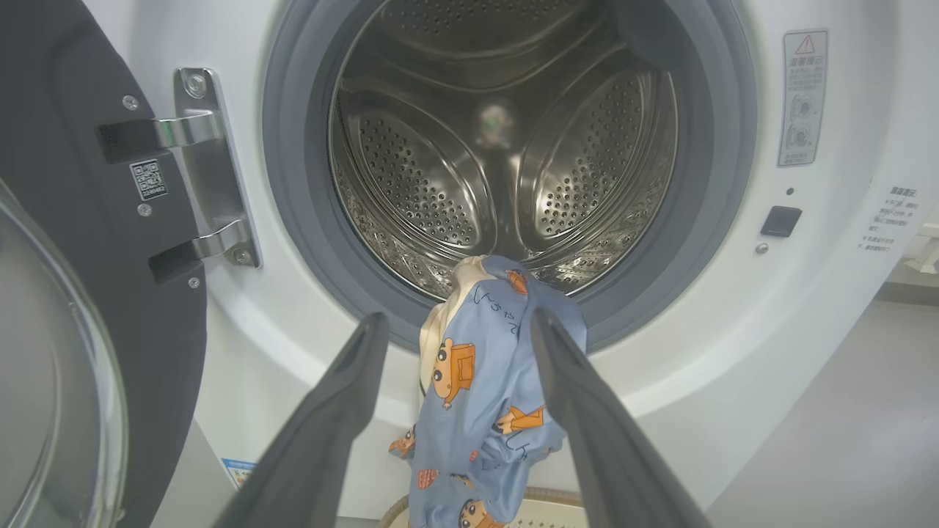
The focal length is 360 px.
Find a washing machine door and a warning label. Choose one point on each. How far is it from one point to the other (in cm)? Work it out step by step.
Washing machine door: pixel (155, 345), depth ~ 22.5 cm
Warning label: pixel (803, 96), depth ~ 21.8 cm
Difference across the image ~ 44.3 cm
Depth difference = 22.5 - 21.8 = 0.7 cm
Straight-line distance = sqrt(difference across the image**2 + depth difference**2) = sqrt(44.3**2 + 0.7**2) = 44.3 cm
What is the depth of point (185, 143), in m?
0.221
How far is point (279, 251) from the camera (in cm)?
30.2
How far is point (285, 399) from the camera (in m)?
0.379
